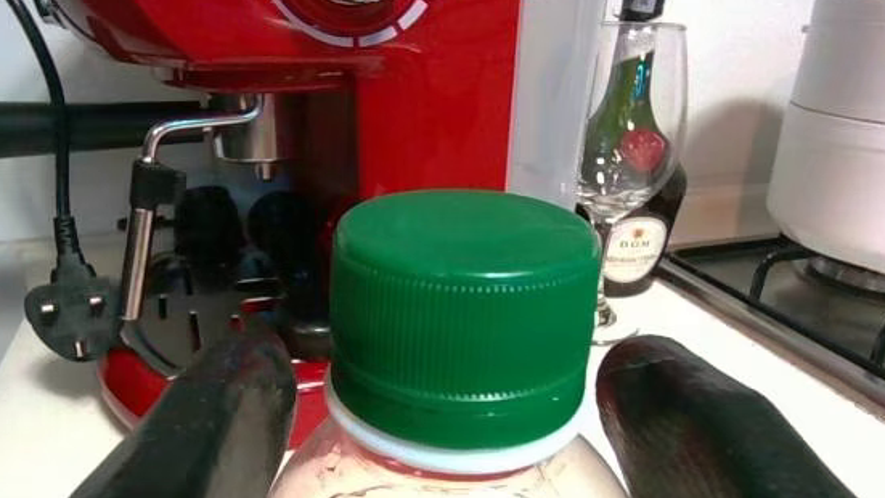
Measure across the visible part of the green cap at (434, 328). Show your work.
Physical span ≈ 3.1 cm
Opposite edges: (329, 318), (589, 344)
Span in the image = √((589 − 329)² + (344 − 318)²) = 261 px
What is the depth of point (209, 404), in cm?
7.1
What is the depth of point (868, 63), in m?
0.400
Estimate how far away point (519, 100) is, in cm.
29.1
